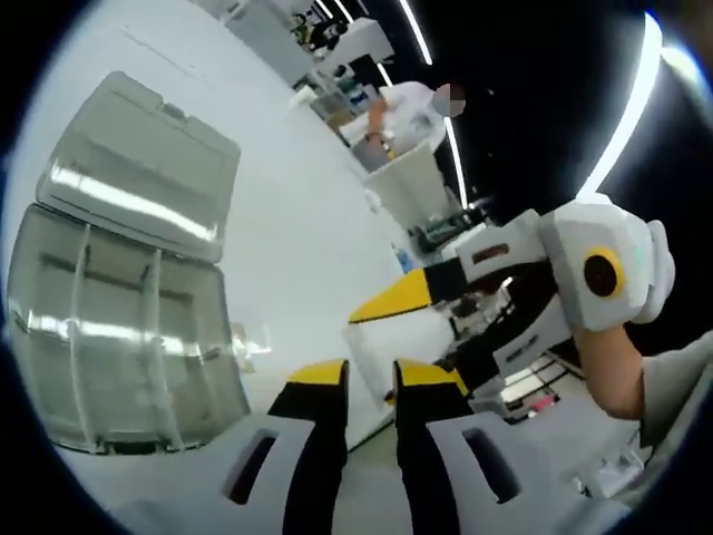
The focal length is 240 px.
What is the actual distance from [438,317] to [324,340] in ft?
3.49

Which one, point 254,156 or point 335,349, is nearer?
point 335,349

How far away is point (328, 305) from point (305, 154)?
43.8 cm

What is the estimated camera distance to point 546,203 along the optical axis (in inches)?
110.35

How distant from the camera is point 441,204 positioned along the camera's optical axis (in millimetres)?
1579

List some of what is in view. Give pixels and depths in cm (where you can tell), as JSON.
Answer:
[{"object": "clear box", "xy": [111, 334]}, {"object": "white tabletop", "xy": [301, 213], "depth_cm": 40.8}]

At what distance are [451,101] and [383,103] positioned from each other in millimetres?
421

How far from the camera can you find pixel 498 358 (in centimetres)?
11.5

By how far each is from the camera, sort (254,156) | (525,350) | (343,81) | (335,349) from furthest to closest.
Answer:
1. (343,81)
2. (254,156)
3. (335,349)
4. (525,350)

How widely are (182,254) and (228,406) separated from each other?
0.10m

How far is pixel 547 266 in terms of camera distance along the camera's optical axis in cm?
11.8

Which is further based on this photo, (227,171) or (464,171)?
(464,171)

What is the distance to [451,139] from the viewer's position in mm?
3901

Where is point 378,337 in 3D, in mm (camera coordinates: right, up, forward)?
(23, -152, 445)

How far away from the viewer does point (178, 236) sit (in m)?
0.13

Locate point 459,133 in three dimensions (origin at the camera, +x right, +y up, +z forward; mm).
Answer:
(1794, 2416, 3840)

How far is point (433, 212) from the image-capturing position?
1.64 m

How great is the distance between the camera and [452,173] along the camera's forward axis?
4501 mm
